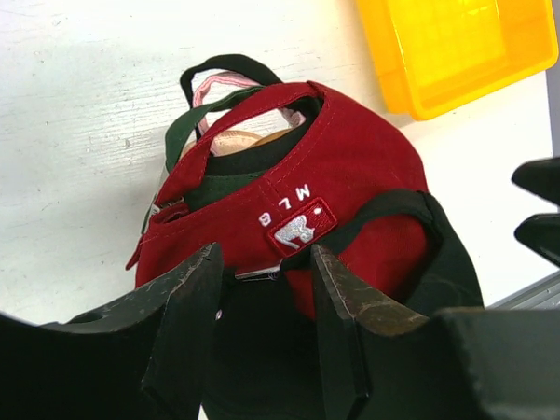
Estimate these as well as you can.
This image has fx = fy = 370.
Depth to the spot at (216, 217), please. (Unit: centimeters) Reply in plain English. Somewhere near 16.4 centimetres.
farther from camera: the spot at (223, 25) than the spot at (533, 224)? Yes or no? yes
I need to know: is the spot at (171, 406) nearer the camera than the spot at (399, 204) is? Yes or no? yes
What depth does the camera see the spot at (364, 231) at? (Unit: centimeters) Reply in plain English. I'd estimate 16.8 centimetres.
